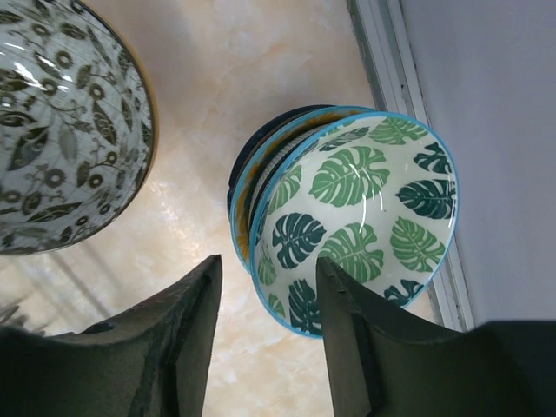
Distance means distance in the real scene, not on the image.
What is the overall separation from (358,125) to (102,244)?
21.5 centimetres

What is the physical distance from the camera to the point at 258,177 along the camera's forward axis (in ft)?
0.57

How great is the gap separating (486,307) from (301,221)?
26.0 centimetres

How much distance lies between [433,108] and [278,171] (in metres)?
0.20

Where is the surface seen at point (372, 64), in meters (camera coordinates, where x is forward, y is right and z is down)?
(0.252, 0.070, -0.109)

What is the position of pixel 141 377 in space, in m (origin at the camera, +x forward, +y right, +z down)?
(0.058, -0.023, 0.028)

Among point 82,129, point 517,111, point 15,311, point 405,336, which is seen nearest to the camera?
point 405,336

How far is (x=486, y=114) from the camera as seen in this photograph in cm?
23.5

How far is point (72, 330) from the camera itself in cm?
28.3

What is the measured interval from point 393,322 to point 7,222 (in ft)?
0.59

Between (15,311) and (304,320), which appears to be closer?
(304,320)

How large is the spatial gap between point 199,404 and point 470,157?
0.872 ft

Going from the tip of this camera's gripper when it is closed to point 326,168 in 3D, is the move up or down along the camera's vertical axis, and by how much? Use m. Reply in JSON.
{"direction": "up", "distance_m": 0.045}

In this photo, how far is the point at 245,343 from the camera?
0.32 metres

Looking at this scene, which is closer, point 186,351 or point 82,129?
point 186,351

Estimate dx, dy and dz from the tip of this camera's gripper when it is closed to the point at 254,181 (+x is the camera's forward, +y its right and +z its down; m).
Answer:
(0.025, -0.008, -0.036)

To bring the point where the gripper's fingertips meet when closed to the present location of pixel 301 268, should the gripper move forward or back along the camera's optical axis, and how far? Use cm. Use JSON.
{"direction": "forward", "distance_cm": 6.2}

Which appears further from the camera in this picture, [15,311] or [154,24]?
[15,311]

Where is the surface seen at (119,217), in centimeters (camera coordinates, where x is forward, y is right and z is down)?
(26.0, -12.2, 0.5)

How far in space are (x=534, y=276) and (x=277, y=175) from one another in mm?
237

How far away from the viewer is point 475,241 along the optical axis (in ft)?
1.04

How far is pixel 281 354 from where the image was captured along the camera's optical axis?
12.80 inches

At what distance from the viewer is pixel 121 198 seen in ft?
0.53

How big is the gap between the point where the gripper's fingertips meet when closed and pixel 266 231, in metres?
0.04

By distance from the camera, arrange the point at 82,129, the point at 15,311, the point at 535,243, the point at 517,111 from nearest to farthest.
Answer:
the point at 82,129 < the point at 517,111 < the point at 535,243 < the point at 15,311

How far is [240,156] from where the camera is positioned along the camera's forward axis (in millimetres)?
202

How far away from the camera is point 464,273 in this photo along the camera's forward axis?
0.36 meters
